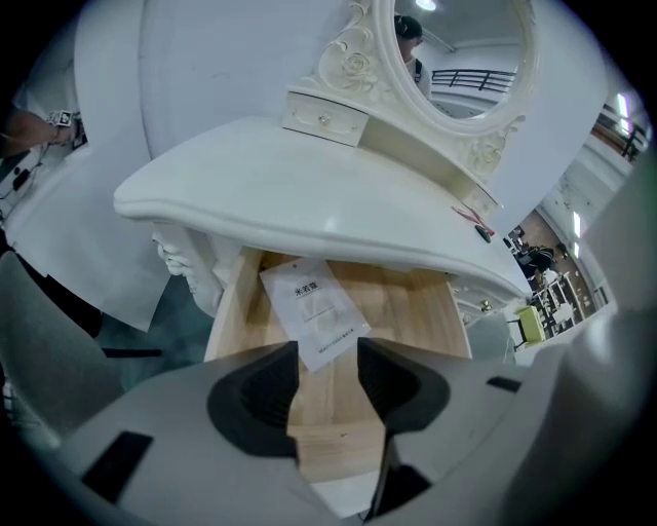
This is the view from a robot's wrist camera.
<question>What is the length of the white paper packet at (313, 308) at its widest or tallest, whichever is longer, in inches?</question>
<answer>6 in</answer>
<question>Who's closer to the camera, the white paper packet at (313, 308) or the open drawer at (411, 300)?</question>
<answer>the white paper packet</answer>
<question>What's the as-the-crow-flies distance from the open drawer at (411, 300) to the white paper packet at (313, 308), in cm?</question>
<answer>19 cm</answer>
